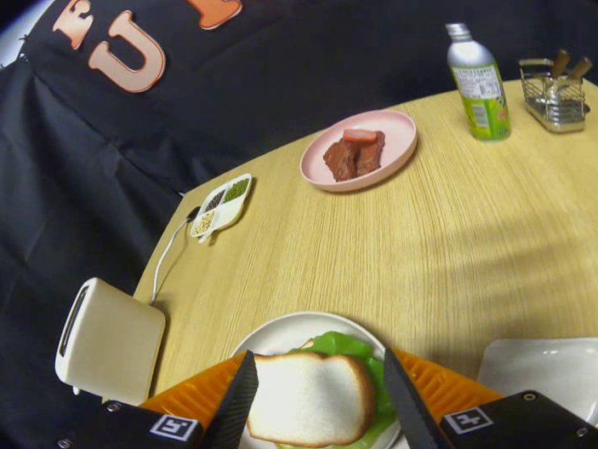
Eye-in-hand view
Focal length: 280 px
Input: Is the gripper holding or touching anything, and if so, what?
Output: It has a sandwich-like slice of bread with green leaves between its fingers, though whether it is gripping it firmly isn't clear.
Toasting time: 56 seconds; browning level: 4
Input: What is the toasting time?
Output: The toasting time is 56 seconds.
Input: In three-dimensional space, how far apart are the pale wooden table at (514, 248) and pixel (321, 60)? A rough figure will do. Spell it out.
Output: Fifty-three centimetres.
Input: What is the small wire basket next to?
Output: It is next to a silver and green bottle.
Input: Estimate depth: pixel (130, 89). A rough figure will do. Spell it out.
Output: Sixty-six centimetres.
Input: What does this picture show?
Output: A gripper with orange and black fingers is over a plate with bread and green leaves on a pale wooden table, which also holds a white toaster, a pink plate of brown food, a divided white dish, a bottle and a small wire basket, with a dark cloth behind.
